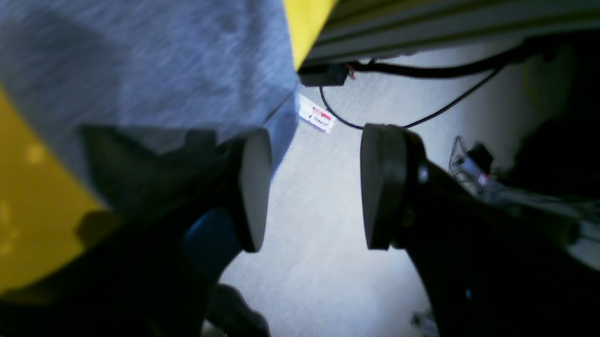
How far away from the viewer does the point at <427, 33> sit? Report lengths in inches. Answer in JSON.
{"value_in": 10.4}
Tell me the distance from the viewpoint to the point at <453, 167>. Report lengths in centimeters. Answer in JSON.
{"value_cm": 149.2}
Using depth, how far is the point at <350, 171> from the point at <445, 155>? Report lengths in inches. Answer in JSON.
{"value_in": 24.8}
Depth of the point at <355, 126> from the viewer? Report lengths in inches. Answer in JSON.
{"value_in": 41.6}
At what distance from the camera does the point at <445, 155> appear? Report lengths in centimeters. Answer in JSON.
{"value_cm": 143.7}
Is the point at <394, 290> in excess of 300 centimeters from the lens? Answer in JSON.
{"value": false}
